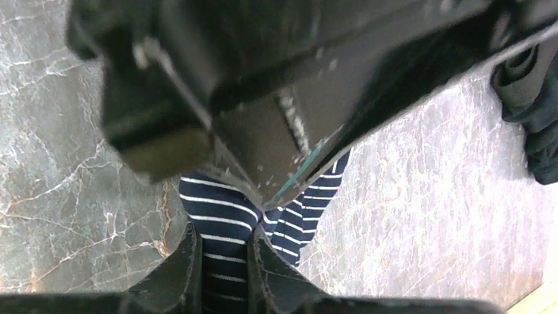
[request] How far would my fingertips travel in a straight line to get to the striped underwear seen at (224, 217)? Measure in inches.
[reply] Roughly 1.2 inches
